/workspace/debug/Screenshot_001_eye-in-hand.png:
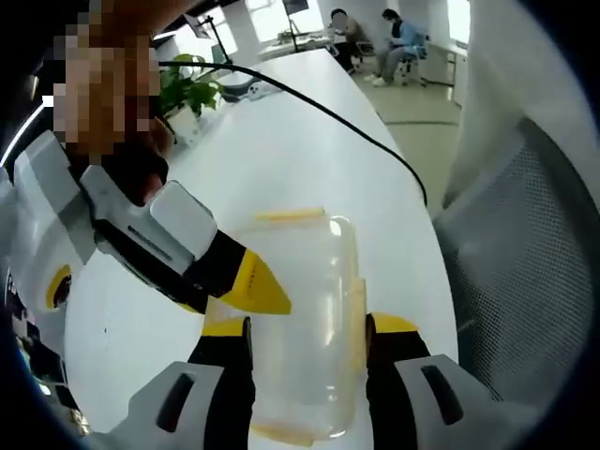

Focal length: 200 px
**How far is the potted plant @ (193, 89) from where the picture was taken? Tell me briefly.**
It's 0.392 m away.

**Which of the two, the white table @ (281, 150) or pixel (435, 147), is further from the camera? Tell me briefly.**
It would be pixel (435, 147).

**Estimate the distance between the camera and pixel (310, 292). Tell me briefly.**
Looks like 0.184 m.

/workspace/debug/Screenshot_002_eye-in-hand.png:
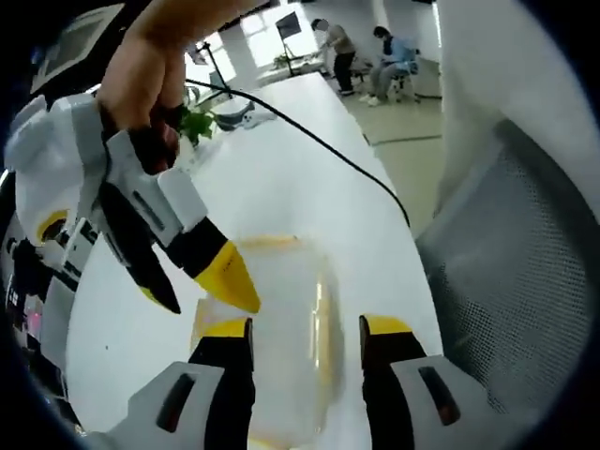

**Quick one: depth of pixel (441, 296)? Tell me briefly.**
0.180 m or so.

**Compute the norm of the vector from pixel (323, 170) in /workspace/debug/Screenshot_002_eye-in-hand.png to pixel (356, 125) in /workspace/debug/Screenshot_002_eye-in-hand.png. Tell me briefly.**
They're about 0.198 m apart.

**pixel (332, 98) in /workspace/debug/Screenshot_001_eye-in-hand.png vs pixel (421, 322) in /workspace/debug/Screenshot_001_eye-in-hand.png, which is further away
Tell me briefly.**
Pixel (332, 98) in /workspace/debug/Screenshot_001_eye-in-hand.png, it's more distant.

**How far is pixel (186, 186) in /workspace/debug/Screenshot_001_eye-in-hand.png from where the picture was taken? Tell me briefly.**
It's roughly 0.363 m from the lens.

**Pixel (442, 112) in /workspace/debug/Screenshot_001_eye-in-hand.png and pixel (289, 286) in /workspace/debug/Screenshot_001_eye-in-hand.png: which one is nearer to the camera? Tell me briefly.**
Pixel (289, 286) in /workspace/debug/Screenshot_001_eye-in-hand.png is in front.

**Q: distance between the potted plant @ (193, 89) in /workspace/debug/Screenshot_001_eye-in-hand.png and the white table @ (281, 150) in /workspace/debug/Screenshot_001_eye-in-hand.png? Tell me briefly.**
Around 0.368 m.

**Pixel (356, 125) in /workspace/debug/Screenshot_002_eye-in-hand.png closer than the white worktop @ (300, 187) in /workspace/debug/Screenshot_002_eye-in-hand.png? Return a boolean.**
False

